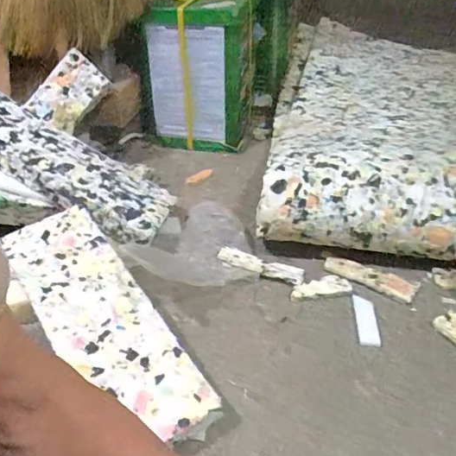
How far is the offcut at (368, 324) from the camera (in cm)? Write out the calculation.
Endpoints: (362, 297), (370, 346)
Physical size ~ 7.3 cm
Size in pixels = sqrt((370 - 362)**2 + (346 - 297)**2) = 50 px
Focal length ~ 480 px
Distance = focal length * physical size / size in pixels = 480 * 7.3 / 50 = 70.1 cm
